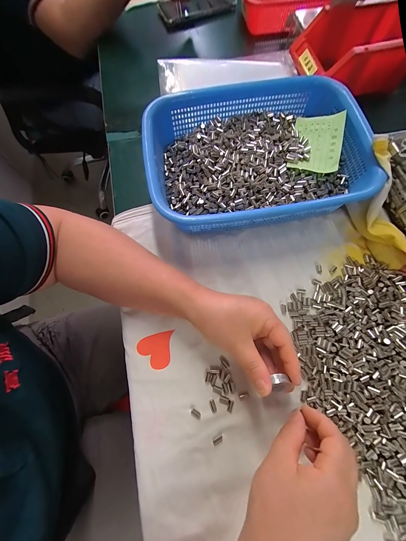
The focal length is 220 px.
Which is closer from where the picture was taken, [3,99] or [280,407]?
[280,407]

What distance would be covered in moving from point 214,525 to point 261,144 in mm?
450

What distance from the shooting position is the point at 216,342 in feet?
0.700

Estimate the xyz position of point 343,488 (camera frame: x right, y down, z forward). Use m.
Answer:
(0.101, 0.158, 0.157)

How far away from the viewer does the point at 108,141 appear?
371 mm

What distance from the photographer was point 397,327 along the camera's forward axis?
25.1 centimetres

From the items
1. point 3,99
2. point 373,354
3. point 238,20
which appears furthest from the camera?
point 3,99

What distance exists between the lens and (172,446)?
0.239 meters

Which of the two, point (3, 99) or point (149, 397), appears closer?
point (149, 397)

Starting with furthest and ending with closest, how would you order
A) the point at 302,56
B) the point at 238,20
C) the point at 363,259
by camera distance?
1. the point at 238,20
2. the point at 302,56
3. the point at 363,259

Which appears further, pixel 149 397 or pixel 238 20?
pixel 238 20

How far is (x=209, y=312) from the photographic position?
0.219 m

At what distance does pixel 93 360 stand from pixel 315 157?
1.616 ft

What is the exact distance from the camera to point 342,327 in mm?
262

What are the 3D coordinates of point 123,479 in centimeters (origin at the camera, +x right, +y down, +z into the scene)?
(-13.8, 36.3, 37.8)

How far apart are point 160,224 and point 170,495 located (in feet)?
1.034

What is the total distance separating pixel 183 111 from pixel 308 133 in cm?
18.2

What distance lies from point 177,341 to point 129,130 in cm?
36.2

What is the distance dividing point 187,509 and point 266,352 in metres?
0.177

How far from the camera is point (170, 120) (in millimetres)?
319

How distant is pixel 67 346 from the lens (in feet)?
1.309

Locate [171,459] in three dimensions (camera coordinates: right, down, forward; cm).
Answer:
(-3.4, 20.4, 23.6)

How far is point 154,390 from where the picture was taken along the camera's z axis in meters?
0.255
